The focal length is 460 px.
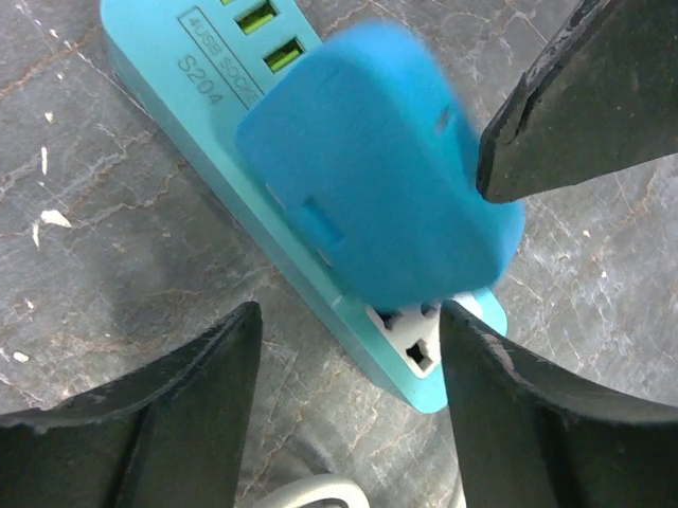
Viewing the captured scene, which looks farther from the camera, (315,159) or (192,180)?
(192,180)

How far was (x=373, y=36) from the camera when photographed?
9.3 cm

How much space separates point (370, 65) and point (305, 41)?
0.177ft

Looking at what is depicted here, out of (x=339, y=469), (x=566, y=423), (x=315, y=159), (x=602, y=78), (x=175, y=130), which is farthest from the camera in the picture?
(x=339, y=469)

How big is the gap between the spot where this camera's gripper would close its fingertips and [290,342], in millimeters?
31

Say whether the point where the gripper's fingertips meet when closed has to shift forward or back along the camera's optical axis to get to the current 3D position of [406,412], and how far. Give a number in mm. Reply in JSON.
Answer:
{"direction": "forward", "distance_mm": 37}

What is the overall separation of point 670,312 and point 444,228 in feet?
0.708

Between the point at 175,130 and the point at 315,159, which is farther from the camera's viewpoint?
the point at 175,130

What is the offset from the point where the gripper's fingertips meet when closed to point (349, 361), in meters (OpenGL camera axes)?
(0.001, -0.022, -0.027)

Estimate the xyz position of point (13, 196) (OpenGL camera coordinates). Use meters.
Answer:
(-0.095, 0.017, -0.136)

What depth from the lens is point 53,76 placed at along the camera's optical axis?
0.138 meters

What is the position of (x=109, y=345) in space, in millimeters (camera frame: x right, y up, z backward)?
(-72, -29, -146)

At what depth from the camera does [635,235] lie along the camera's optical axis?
9.13 inches

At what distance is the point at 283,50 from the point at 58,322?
4.18 inches

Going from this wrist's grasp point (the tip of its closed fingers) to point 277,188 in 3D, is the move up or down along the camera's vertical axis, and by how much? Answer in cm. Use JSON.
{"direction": "up", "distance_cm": 3.7}

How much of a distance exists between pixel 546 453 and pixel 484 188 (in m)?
0.046

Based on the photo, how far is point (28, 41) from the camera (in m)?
0.136

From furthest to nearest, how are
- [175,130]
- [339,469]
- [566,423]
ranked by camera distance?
[339,469]
[175,130]
[566,423]

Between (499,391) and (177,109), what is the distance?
0.342 ft

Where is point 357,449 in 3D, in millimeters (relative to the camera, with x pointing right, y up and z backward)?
(7, -77, -179)

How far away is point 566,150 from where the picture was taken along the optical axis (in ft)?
0.286

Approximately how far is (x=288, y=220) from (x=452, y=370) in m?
0.064

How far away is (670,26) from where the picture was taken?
0.277 ft

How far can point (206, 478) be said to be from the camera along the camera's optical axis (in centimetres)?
9.4

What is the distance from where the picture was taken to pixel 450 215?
100 mm

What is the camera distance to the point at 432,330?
0.153 metres
